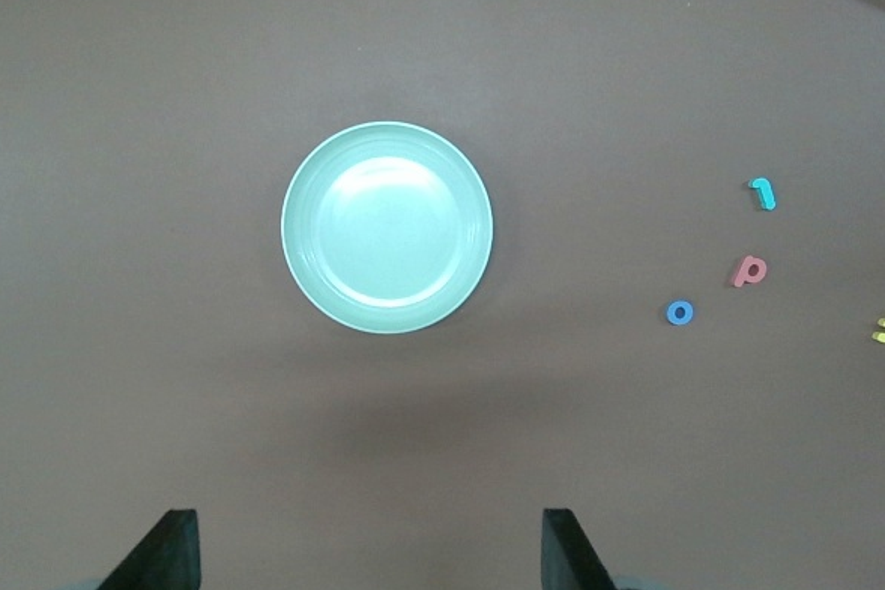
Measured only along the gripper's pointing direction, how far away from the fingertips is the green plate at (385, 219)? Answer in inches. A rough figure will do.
16 in
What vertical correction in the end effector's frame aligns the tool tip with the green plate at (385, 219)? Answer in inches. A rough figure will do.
up 4 in
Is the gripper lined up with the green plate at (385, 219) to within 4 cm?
no
